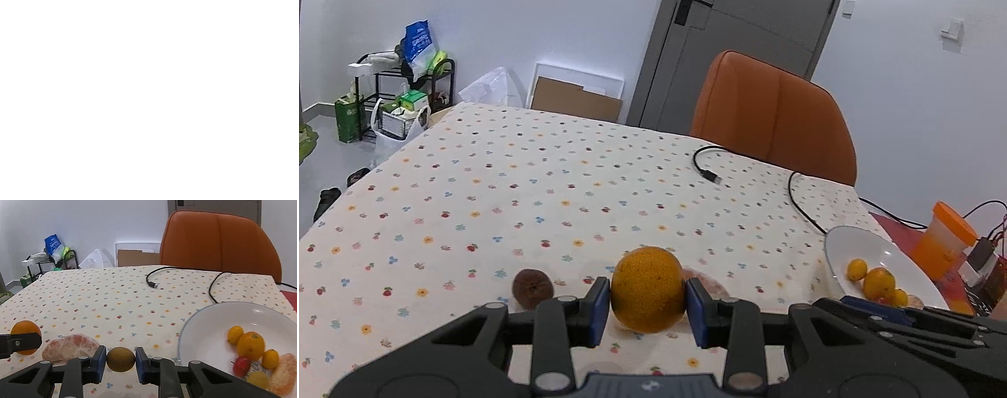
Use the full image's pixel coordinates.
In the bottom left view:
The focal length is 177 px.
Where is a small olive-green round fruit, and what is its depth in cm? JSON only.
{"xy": [120, 359], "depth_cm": 11.9}
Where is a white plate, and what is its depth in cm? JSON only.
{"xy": [207, 322], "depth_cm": 21.2}
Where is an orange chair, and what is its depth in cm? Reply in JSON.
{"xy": [220, 245], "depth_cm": 50.5}
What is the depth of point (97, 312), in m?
0.311
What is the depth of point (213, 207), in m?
1.170
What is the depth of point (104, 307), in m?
0.317
